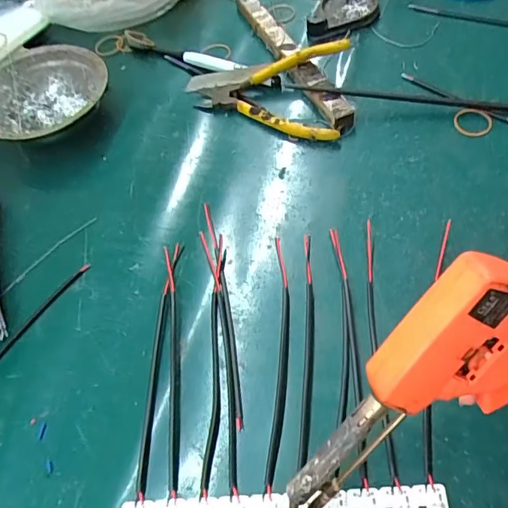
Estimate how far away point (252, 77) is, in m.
0.44
